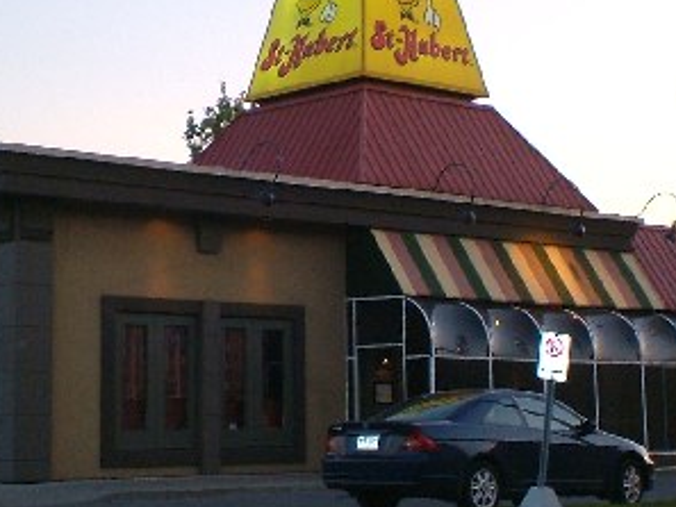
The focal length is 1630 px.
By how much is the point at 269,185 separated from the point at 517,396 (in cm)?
766

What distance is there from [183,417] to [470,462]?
8.00 metres

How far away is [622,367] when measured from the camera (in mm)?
30954

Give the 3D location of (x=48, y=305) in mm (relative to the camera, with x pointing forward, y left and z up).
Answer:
(23812, 4250, -772)

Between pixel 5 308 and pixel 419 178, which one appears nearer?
pixel 5 308

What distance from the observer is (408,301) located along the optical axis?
27446 millimetres

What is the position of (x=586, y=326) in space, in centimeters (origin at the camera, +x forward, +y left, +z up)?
(3043, -456, -134)

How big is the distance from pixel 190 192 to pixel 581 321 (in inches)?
343

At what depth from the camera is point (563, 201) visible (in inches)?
1366

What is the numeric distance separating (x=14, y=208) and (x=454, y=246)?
903 cm

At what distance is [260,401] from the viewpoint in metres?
27.1

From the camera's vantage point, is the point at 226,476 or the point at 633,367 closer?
the point at 226,476

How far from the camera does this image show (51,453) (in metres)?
23.9

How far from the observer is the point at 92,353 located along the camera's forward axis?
967 inches

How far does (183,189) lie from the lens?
2539 centimetres

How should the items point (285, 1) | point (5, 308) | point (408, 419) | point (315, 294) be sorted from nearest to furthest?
point (408, 419) < point (5, 308) < point (315, 294) < point (285, 1)

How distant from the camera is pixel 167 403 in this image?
84.2 feet

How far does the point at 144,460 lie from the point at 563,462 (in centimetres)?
765

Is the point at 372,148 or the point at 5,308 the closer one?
the point at 5,308

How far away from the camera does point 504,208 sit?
100 ft

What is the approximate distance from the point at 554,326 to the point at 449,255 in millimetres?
2306

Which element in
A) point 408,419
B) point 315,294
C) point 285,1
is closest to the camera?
point 408,419

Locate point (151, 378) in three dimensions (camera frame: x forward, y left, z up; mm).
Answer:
(25442, 2920, -1961)
